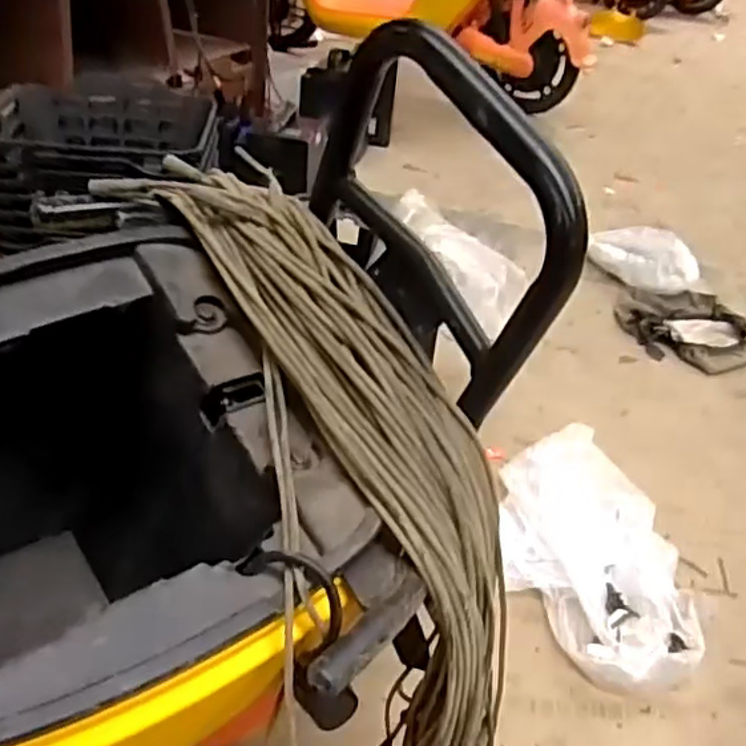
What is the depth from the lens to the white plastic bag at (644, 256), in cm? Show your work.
Edge pixels: (587, 250), (700, 269)
True span parallel to the image plane ≈ 27.2 cm
Span in the image = √((700 - 587)² + (269 - 250)²) = 115 px
Focal length ≈ 770 px
Depth = focal length × true span / span in the image = 770 × 27.2 / 115 = 182.1 cm
